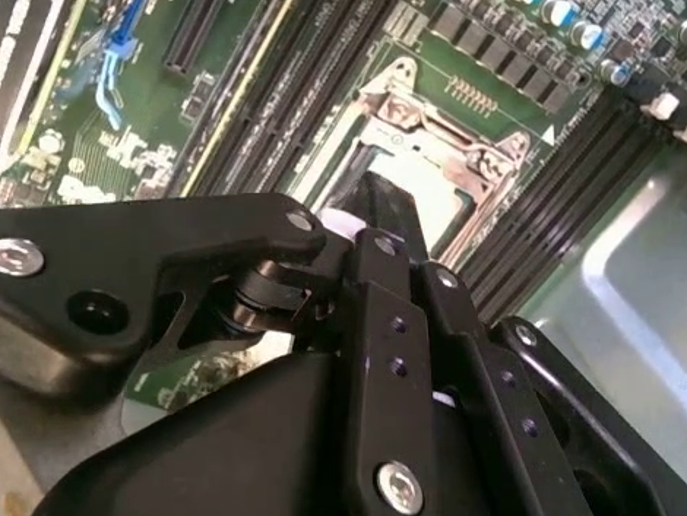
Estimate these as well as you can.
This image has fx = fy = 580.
Can you tell me which is farther away, the spot at [360, 184] or the spot at [146, 262]?

the spot at [360, 184]

Figure out whether the spot at [579, 247] or the spot at [81, 274] is nearer the camera.

the spot at [81, 274]

Tell me how far into the scene the spot at [560, 25] sits, measured from the camera. Use meters.

approximately 0.196 meters

Is the separation between the spot at [34, 464] and the camera under 0.03 meters?

no

Camera distance of the spot at [225, 389] in meters?

approximately 0.077 meters

